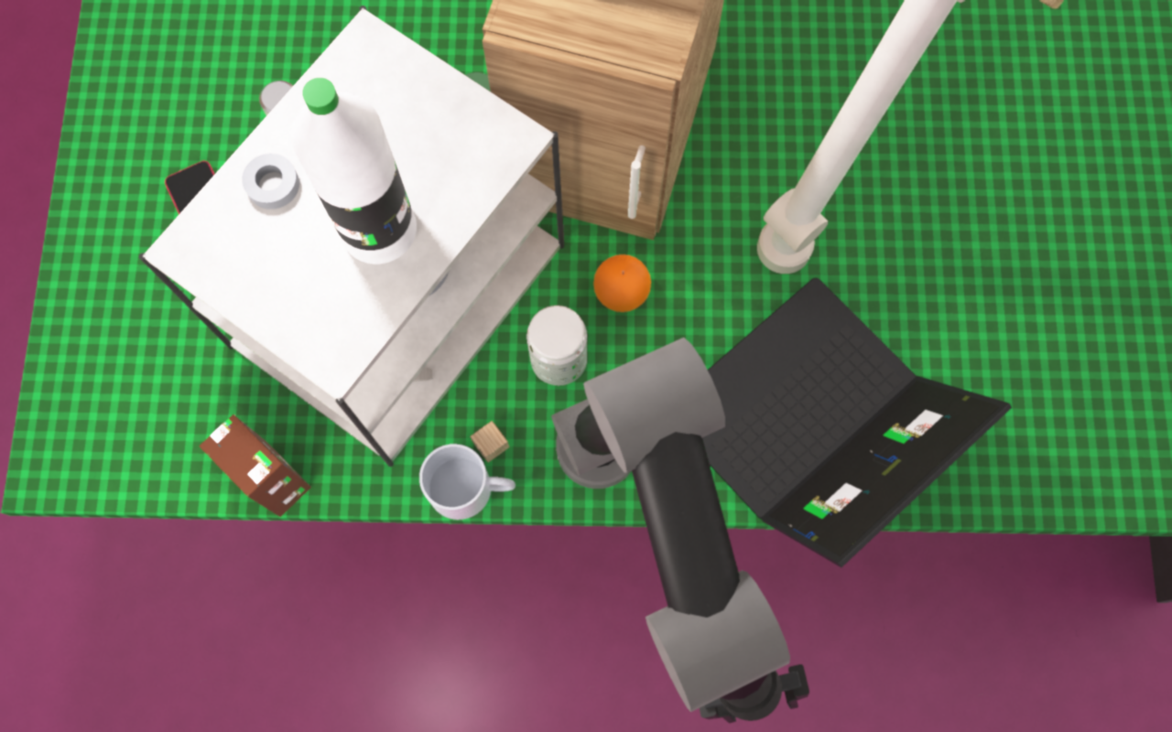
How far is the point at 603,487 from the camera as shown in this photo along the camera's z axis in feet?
5.289

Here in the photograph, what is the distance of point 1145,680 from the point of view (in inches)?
93.99

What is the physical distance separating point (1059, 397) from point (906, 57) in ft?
2.051

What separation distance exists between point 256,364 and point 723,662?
936mm

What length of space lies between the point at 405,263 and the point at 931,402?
0.729m

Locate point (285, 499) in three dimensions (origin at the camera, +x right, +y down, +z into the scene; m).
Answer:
(-0.401, 0.178, 1.576)

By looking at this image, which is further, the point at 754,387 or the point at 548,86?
the point at 754,387

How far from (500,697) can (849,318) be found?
3.794 ft

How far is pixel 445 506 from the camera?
1.614 meters

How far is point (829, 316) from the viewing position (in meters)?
1.680

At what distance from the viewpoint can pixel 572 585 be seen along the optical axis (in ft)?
8.025

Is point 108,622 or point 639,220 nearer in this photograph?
point 639,220

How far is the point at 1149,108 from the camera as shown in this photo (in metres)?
1.784

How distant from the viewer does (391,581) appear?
2.450 metres

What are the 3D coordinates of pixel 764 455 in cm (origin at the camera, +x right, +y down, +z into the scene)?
(24.5, 12.3, 162.3)

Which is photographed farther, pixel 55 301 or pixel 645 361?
pixel 55 301

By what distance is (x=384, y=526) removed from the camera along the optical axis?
2.482 meters
